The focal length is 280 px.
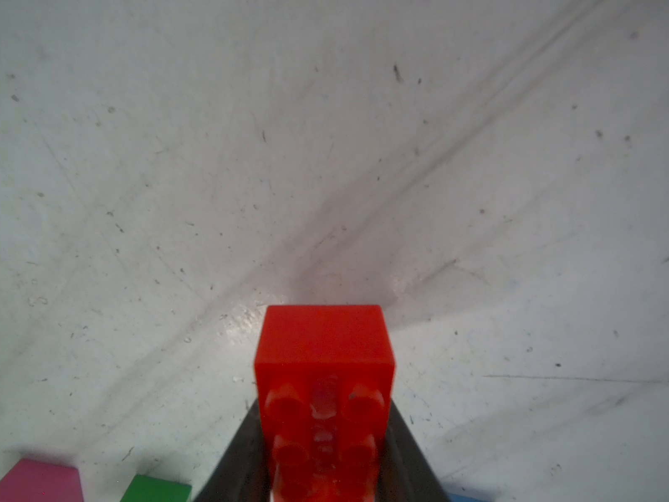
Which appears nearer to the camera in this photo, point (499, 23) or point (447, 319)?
point (499, 23)

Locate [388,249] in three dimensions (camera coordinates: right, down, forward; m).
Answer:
(0.020, -0.001, 0.105)

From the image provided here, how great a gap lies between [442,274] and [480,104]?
5.4 centimetres

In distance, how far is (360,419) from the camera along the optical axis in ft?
0.219

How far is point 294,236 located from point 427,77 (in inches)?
2.52

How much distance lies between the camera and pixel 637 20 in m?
0.081

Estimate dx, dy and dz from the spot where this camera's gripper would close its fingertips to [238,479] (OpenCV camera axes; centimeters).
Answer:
(-1.9, -0.3, -3.3)

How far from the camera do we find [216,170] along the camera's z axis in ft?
0.314

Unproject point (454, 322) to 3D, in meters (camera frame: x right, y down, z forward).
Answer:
(0.048, 0.027, 0.115)

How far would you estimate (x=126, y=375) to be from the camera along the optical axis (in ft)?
0.417

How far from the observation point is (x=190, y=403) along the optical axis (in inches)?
5.21

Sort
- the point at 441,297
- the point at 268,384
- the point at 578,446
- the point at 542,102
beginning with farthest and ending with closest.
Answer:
the point at 578,446 → the point at 441,297 → the point at 542,102 → the point at 268,384

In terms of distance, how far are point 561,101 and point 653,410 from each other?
0.136 metres

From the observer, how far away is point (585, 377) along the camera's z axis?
0.405 ft

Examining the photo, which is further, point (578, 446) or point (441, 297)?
point (578, 446)

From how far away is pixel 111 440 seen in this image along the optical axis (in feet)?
0.466

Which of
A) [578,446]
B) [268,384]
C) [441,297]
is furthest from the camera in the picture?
[578,446]

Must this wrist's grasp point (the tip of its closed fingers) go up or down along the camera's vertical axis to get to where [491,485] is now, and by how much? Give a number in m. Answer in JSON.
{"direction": "down", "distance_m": 0.062}

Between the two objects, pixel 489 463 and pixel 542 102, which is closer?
pixel 542 102

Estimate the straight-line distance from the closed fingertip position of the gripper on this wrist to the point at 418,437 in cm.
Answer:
6.8

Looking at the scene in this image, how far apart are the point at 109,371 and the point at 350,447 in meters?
0.123

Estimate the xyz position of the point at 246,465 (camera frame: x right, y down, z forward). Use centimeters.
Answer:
(-2.1, 4.8, 6.6)

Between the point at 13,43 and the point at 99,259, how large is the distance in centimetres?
6.8

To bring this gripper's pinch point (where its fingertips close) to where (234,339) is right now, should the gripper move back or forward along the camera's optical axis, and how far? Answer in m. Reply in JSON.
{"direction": "forward", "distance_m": 0.024}

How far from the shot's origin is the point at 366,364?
0.064 m

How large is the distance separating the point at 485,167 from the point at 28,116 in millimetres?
153

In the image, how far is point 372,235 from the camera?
103 mm
